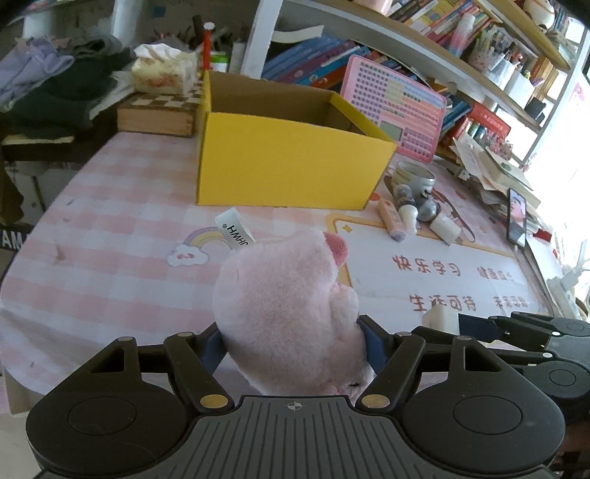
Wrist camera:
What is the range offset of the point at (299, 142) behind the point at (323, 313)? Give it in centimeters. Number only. 17.1
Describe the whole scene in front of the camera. A black two-fingered gripper is over a desk covered with a pink and white checked cloth, with a fluffy pink soft toy between its fingers. An open yellow box stands behind the toy, and small items, papers and a phone are on the right. Shelves full of books and stationery fill the background, and a second black gripper is partly visible at the lower right.
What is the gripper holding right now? A pink plush toy
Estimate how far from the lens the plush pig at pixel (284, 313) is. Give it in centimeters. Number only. 11.1
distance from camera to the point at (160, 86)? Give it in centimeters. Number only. 39.8
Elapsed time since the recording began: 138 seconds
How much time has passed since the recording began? 138 seconds have passed since the recording began.
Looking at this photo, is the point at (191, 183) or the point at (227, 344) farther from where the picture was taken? point at (191, 183)
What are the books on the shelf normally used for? They are normally used for reading and studying.
